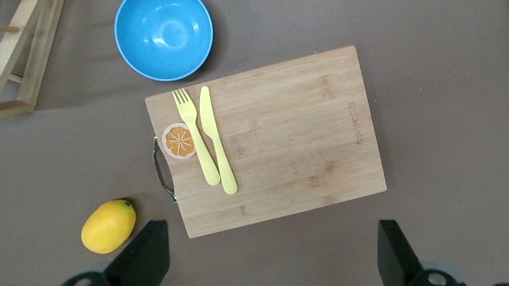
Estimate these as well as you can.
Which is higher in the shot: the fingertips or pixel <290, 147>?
Pixel <290, 147>.

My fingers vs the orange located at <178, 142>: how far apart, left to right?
Left 6.7 inches.

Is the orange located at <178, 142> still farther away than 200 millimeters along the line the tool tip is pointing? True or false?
True.

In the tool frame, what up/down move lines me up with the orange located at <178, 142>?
Down 1.8 inches.

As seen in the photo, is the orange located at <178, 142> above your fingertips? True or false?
True.

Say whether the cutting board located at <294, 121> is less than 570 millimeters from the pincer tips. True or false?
True.

